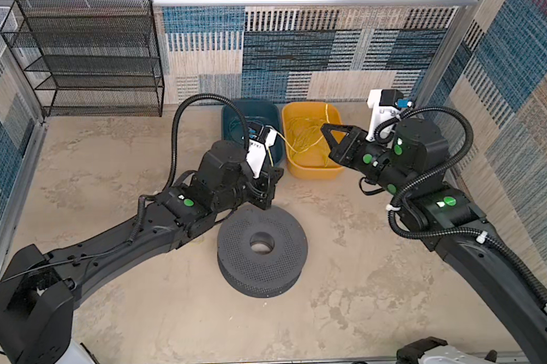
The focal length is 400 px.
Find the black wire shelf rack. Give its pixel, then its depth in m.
(77, 56), 1.122 m
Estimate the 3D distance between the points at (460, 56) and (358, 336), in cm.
78.8
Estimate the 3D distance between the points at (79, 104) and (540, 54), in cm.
117.5
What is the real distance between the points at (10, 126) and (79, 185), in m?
0.269
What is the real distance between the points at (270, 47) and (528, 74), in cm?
59.8
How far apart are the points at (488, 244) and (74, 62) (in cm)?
104.9
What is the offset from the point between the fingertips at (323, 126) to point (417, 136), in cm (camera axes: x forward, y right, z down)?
-19.9, 7.3, 2.4
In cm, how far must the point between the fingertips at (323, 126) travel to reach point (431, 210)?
26.3
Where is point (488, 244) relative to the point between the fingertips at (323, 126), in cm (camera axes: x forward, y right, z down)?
-25.5, 13.3, 15.8
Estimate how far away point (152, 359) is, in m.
0.785
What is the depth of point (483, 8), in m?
0.993
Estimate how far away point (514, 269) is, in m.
0.466
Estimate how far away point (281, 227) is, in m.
0.896
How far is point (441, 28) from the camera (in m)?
1.092
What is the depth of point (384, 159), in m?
0.628
